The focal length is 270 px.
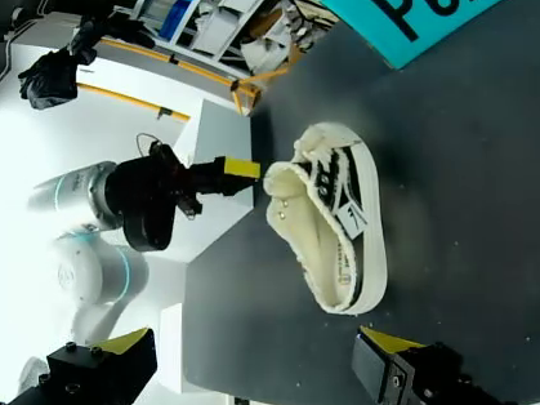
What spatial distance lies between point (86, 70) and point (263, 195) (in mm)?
2105

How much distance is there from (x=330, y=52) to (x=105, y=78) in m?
2.14

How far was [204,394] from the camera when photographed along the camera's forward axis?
139.1 cm

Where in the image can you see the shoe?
(335, 232)

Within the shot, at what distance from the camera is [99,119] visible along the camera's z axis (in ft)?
5.62

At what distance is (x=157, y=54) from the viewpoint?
5.874 feet

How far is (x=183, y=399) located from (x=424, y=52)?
1898 millimetres

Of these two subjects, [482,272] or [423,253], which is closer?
[482,272]

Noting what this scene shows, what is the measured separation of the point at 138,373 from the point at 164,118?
7.322ft

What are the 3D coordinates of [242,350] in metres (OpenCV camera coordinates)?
(-0.049, 0.270, 0.447)

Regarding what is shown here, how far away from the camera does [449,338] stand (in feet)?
0.62

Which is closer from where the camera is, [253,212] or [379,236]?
[379,236]

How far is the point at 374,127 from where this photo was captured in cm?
34.7

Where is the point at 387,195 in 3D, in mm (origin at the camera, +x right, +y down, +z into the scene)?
(139, -11, 303)

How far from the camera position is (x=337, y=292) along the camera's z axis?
0.28 m

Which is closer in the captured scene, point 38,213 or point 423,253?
point 423,253

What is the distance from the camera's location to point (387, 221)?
0.29 m

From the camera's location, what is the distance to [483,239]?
0.632 ft
